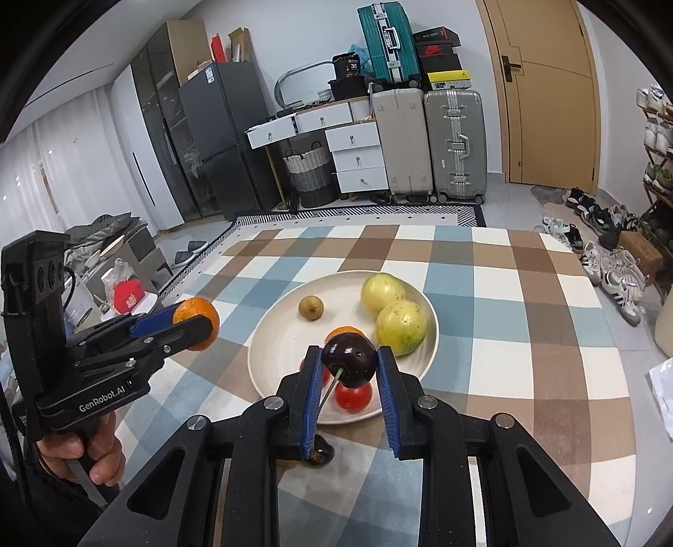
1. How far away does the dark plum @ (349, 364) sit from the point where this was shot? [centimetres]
Roughly 11.8 cm
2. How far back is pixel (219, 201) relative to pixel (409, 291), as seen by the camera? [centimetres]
Roughly 198.8 cm
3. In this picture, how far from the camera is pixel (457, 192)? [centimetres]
Roughly 174.0 cm
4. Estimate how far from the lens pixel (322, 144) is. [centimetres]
Roughly 212.8 cm
